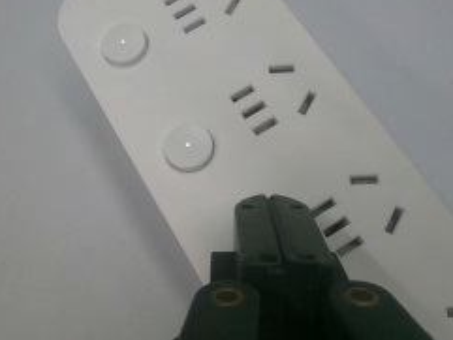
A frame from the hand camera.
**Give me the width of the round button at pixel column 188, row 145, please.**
14 mm

